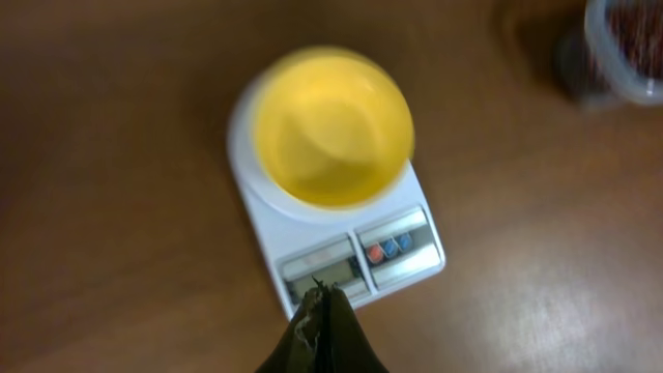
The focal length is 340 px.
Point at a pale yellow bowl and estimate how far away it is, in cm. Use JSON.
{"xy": [335, 133], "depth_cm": 29.0}
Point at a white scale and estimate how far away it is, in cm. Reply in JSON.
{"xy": [367, 249], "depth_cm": 30.0}
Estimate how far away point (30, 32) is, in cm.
31.3
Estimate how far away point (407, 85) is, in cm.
35.3
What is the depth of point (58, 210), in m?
0.291
